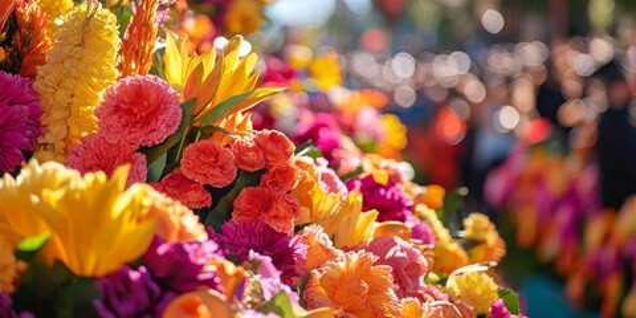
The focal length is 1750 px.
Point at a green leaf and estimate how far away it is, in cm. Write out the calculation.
Location: (174, 137)
Edges: (150, 162), (195, 98)
Size in the image = sqrt((195 - 150)^2 + (162 - 98)^2) = 78 px
Real size ≈ 6.3 cm
Depth = focal length * real size / size in the image = 1750 * 6.3 / 78 = 141.3 cm
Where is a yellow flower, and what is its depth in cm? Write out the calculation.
Location: (215, 82)
Edges: (166, 47), (251, 106)
Size in the image = sqrt((251 - 166)^2 + (106 - 47)^2) = 103 px
Real size ≈ 8.6 cm
Depth = focal length * real size / size in the image = 1750 * 8.6 / 103 = 146.1 cm
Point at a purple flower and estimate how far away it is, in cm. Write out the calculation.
Location: (265, 247)
Edges: (211, 233), (306, 269)
Size in the image = sqrt((306 - 211)^2 + (269 - 233)^2) = 102 px
Real size ≈ 7.9 cm
Depth = focal length * real size / size in the image = 1750 * 7.9 / 102 = 135.5 cm
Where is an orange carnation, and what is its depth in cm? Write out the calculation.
Location: (266, 208)
Edges: (235, 202), (297, 215)
Size in the image = sqrt((297 - 235)^2 + (215 - 202)^2) = 63 px
Real size ≈ 5.1 cm
Depth = focal length * real size / size in the image = 1750 * 5.1 / 63 = 141.7 cm
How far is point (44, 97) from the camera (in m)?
1.424
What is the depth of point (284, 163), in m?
1.411
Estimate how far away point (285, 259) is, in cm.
135.6
